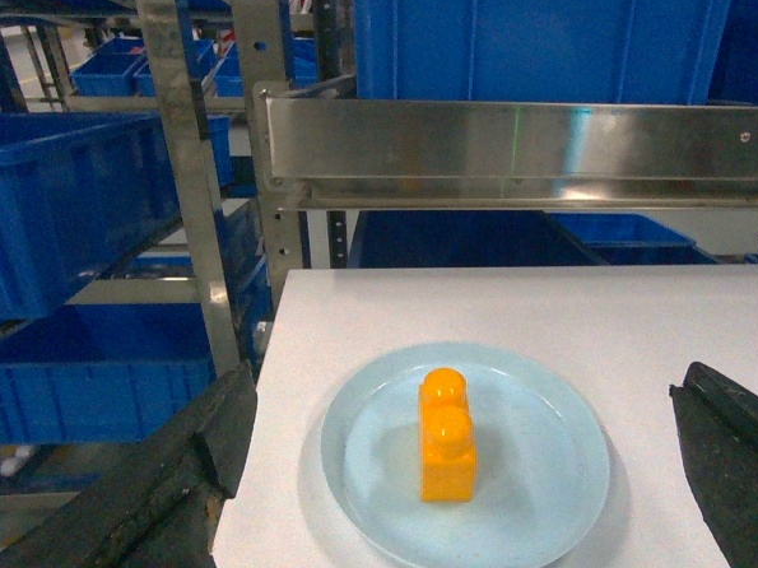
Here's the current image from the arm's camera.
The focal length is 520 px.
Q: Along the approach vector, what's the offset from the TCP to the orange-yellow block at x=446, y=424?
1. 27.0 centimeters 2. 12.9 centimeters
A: 2
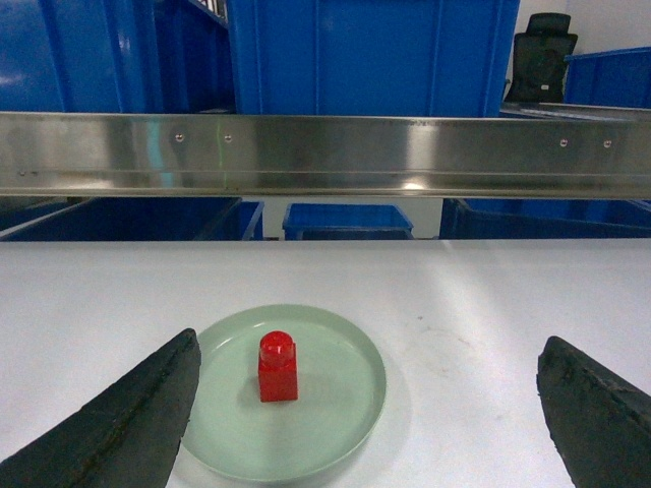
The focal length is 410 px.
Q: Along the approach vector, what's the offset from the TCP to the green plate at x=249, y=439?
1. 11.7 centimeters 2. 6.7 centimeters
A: 1
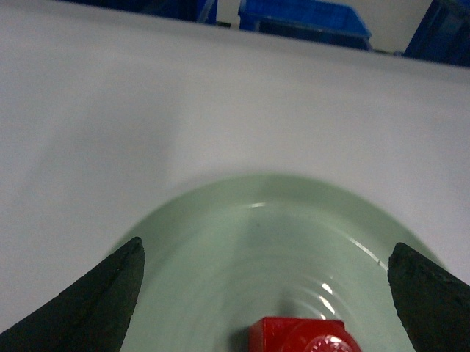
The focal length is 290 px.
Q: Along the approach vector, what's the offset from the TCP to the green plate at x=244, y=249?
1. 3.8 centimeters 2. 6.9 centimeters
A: 1
